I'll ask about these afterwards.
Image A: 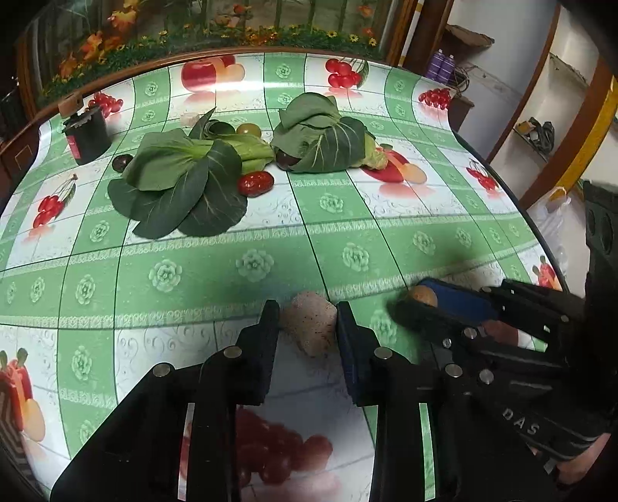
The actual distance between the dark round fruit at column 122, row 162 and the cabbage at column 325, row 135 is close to 195 mm.
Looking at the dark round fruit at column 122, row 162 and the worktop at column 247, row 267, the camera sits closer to the worktop.
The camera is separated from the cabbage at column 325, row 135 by 186 mm.
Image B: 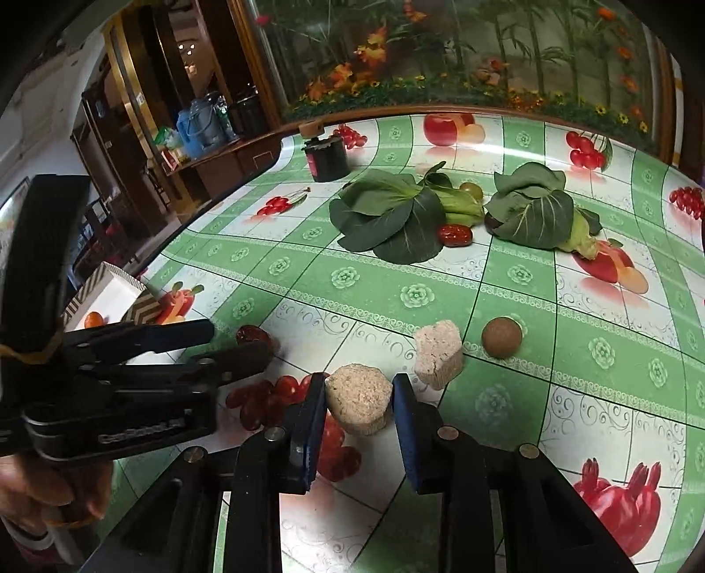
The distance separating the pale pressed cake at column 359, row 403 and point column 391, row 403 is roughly 16 mm.
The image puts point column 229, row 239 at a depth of 305 mm.
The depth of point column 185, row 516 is 41 mm.
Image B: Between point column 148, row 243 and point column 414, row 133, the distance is 3706 mm.
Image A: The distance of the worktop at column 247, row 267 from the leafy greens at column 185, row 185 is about 71 mm.
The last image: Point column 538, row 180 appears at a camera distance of 178 mm.
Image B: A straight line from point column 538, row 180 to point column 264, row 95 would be 1354 mm long.
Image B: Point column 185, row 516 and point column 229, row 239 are 322 mm apart.
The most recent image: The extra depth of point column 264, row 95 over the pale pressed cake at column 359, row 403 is 841 mm.
